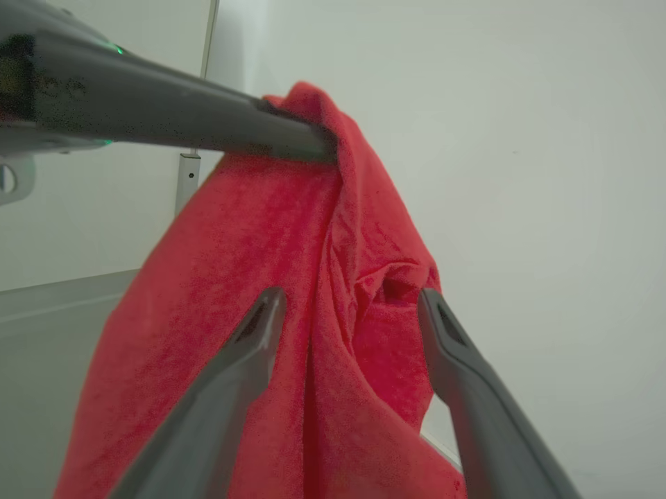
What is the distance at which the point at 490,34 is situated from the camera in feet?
1.68

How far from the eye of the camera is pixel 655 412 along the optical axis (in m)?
0.40

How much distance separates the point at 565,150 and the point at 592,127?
0.135 ft

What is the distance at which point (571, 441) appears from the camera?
48.0cm

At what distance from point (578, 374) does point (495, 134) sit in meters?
0.39

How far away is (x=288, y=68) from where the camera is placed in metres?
0.82

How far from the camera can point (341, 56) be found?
0.71 metres

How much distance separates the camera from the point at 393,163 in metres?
0.65

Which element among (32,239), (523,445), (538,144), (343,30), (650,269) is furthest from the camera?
(343,30)

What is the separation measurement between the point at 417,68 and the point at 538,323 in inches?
18.74

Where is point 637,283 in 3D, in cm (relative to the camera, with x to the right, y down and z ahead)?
(40.7, 4.4, 41.3)

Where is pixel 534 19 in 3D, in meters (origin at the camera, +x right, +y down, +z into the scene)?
(0.284, -0.326, 0.470)

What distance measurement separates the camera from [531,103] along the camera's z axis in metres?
0.48

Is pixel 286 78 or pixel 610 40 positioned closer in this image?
pixel 610 40

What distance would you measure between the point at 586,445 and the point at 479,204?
42.0 cm

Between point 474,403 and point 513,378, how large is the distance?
57.5 centimetres

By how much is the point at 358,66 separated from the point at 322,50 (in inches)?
4.32

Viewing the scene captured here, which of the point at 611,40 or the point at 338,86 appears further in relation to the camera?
the point at 338,86

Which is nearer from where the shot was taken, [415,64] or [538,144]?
[538,144]

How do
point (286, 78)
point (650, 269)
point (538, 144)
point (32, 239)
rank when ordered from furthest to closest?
point (286, 78), point (32, 239), point (538, 144), point (650, 269)

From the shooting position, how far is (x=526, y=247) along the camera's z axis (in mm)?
507

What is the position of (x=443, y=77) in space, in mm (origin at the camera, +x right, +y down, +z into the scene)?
(184, -287, 572)

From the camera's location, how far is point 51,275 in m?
0.59
